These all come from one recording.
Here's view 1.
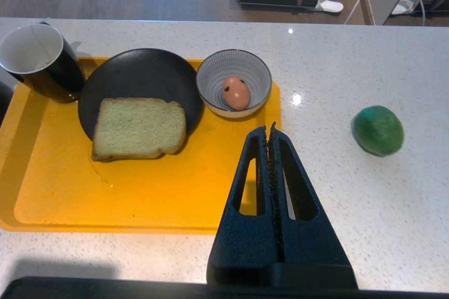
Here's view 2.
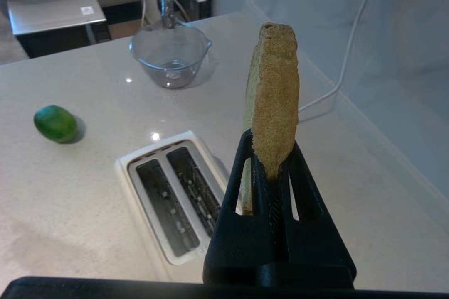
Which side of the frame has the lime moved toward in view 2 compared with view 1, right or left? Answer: left
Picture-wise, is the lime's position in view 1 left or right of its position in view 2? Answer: right
